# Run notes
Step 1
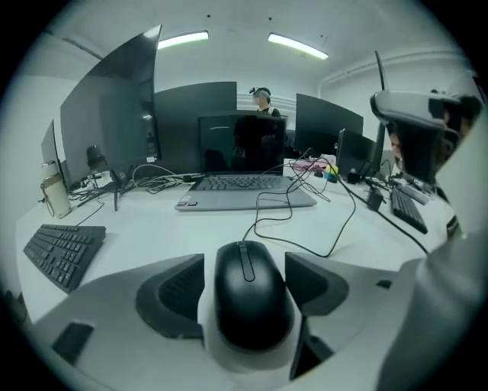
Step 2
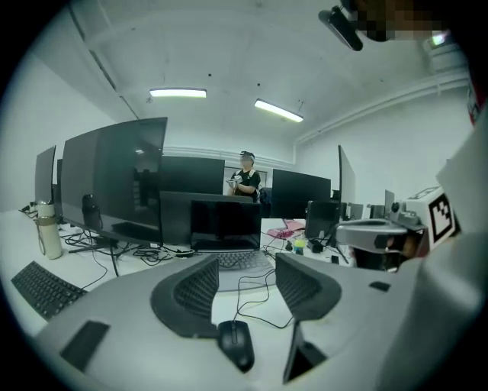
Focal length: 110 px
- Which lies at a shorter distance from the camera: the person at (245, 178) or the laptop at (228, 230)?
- the laptop
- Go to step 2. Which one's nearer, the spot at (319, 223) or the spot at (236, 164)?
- the spot at (319, 223)
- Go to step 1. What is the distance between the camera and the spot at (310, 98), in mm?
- about 524 millimetres
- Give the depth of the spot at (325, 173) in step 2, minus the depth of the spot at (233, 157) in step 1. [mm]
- 2168 millimetres
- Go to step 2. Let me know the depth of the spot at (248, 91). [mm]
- about 2159 millimetres
